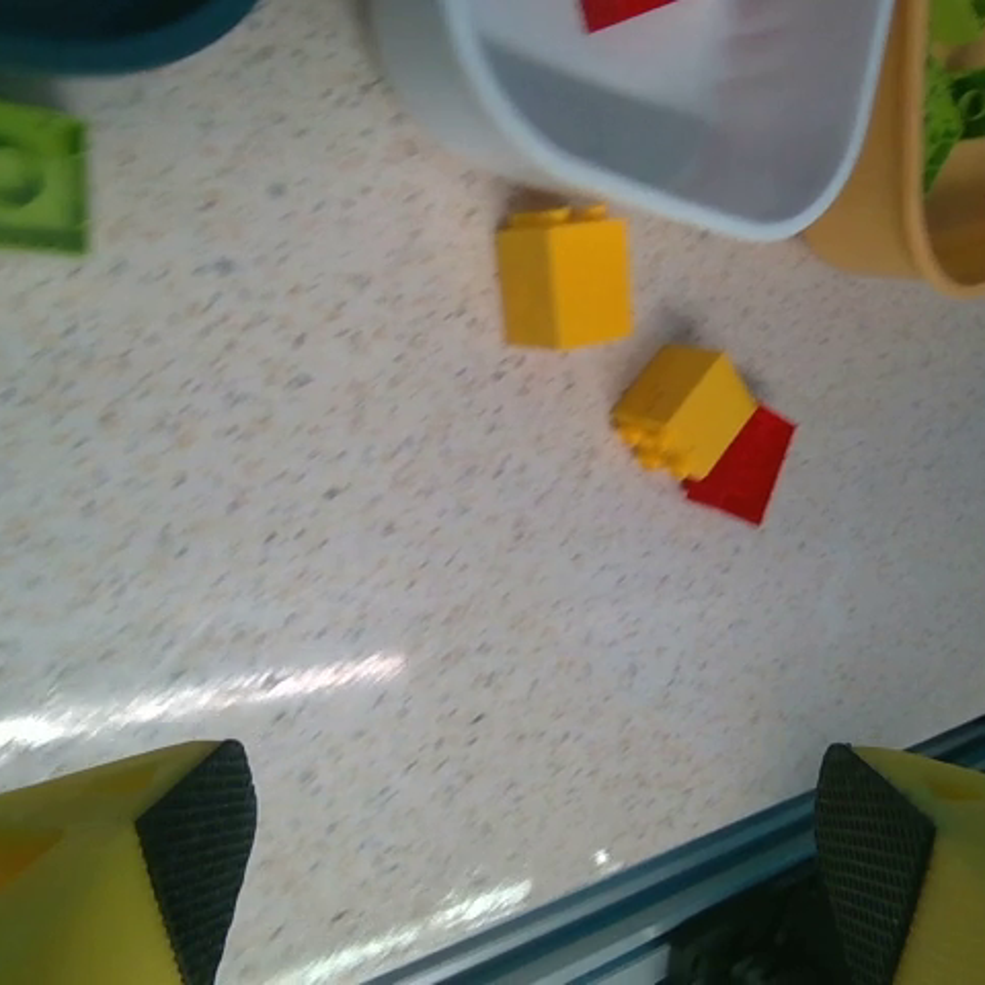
Input: If a scanner read the photo column by column starting from the right, which would it reach first: the red brick at (x=747, y=468) or the yellow brick at (x=563, y=278)?
Output: the red brick
Input: To move the view from the yellow brick at (x=563, y=278) over to the red brick at (x=747, y=468), should the frame pan left or right?
Output: right
